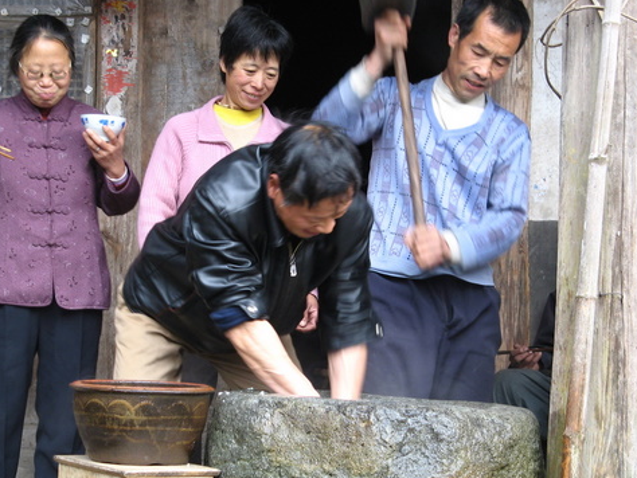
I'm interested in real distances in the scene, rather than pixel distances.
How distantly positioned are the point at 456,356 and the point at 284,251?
34.1 inches

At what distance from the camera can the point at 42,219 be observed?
4.35 meters

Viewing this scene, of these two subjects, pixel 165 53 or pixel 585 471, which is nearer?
pixel 585 471

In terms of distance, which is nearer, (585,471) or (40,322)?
(585,471)

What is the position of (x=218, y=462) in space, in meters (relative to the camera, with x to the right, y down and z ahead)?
(-0.29, 0.66, 3.40)

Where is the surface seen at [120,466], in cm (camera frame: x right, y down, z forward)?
(-57, 65, 332)

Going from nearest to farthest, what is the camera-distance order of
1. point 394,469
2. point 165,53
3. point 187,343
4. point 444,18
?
point 394,469 < point 187,343 < point 165,53 < point 444,18

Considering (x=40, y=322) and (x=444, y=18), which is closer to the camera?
(x=40, y=322)

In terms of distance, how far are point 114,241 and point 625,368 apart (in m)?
2.42

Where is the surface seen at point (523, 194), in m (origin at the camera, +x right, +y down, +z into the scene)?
(0.71, -0.16, 4.06)

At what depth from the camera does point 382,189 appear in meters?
4.12

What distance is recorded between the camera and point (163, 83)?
5072 millimetres

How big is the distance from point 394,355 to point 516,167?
78 centimetres

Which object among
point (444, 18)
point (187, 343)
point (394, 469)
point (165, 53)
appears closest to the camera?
point (394, 469)

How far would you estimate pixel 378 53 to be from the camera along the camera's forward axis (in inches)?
156

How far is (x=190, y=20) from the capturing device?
509cm

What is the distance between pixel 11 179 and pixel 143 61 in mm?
983

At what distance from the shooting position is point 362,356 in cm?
371

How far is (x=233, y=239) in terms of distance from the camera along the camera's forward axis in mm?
3386

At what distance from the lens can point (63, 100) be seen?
451 cm

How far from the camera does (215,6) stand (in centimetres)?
510

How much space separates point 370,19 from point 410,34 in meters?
2.72

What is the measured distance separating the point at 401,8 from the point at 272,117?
0.85m
